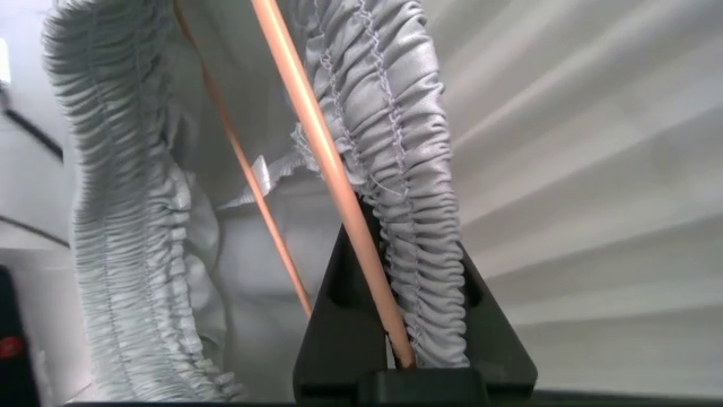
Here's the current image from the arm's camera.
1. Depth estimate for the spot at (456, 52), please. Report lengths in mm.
1234
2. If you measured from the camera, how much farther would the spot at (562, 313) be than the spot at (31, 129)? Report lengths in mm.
185
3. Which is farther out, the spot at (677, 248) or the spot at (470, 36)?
spot at (470, 36)
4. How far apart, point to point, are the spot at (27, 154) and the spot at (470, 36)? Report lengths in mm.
1272
